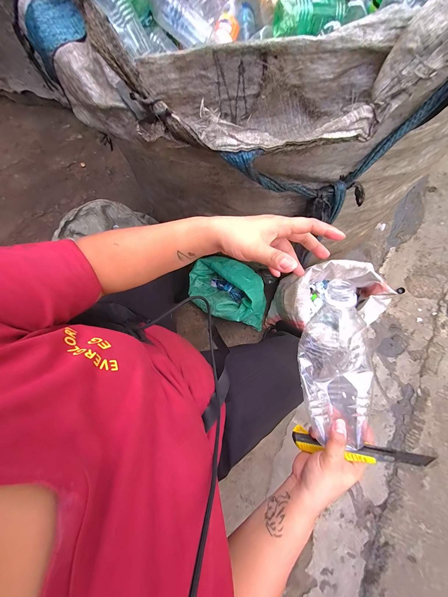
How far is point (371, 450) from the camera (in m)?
0.296
